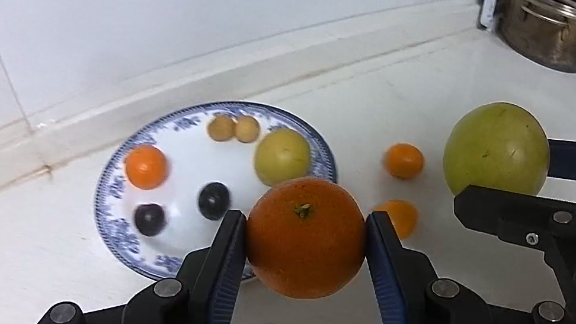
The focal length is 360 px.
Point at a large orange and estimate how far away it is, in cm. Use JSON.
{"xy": [306, 238], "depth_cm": 10.1}
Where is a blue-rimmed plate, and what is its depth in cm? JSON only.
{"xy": [115, 199], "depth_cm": 28.8}
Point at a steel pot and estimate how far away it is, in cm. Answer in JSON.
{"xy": [547, 28], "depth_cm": 47.1}
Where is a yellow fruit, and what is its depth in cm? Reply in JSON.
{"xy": [282, 162], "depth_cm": 29.1}
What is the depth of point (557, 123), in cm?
39.1
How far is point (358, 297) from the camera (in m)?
0.23
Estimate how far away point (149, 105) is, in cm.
36.7
